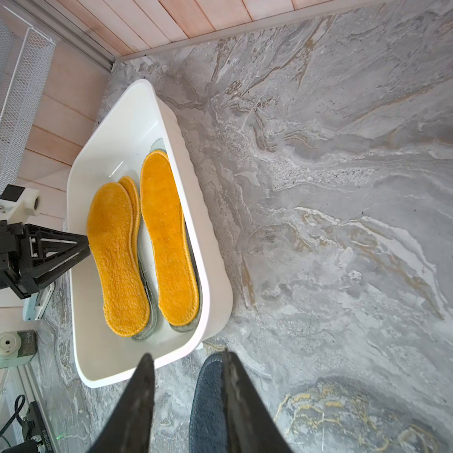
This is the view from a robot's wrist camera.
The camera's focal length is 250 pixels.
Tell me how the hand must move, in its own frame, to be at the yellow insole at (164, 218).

Left: 3.9 centimeters, down: 5.7 centimeters, forward: 24.3 centimeters

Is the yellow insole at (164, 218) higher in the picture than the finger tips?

Yes

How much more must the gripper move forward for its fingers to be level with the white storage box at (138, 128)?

About 38.2 centimeters

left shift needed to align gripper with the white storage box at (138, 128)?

Yes

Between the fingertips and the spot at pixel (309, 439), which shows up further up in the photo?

The fingertips

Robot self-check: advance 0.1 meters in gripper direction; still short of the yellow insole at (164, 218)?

Yes

